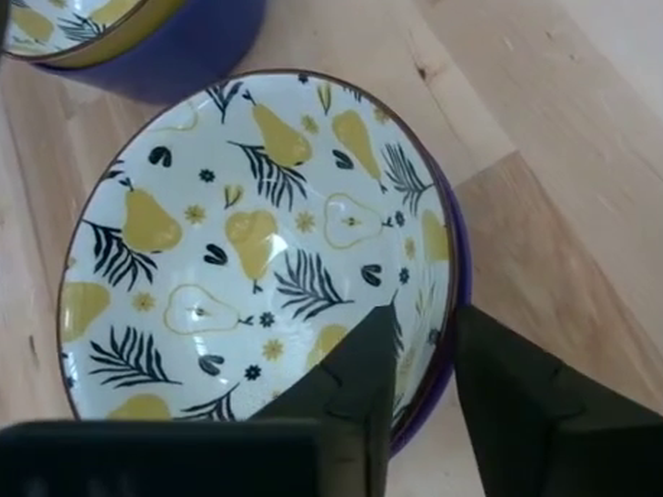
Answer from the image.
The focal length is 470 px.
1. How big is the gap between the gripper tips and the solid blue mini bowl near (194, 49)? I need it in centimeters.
roughly 15.5 centimeters
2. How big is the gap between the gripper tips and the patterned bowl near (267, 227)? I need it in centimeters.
roughly 8.6 centimeters
